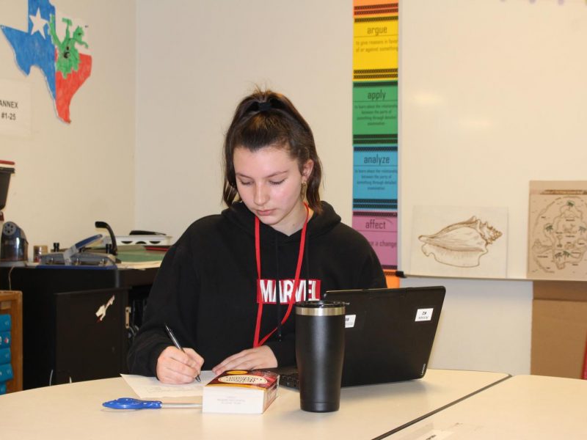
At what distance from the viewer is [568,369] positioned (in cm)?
305

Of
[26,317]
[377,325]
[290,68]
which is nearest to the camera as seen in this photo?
[377,325]

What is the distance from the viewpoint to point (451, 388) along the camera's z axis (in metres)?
1.49

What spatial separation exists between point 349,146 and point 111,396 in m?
2.27

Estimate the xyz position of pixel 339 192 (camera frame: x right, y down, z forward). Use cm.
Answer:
(22, -13, 349)

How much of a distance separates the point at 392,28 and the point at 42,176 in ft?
5.53

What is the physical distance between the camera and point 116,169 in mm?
3744

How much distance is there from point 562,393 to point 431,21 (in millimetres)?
2169

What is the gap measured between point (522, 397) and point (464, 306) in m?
1.88

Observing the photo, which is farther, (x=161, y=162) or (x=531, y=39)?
(x=161, y=162)

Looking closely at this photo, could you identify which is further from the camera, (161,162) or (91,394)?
(161,162)

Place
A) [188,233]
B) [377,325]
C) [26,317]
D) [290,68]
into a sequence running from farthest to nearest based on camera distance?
[290,68], [26,317], [188,233], [377,325]

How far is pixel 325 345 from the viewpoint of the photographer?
1218 mm

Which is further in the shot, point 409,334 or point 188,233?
point 188,233

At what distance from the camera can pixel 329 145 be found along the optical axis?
350cm

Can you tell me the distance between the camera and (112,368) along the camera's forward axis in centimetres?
291

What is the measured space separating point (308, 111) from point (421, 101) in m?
0.57

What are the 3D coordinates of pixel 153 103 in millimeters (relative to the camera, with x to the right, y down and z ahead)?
(-731, -608, 3865)

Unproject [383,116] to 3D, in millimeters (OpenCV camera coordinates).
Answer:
(408, -468, 3355)

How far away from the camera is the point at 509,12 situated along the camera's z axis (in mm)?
3127

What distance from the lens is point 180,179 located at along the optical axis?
12.5 ft

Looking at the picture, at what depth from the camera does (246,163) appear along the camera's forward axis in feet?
5.47

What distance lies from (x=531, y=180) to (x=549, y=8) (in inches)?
28.2
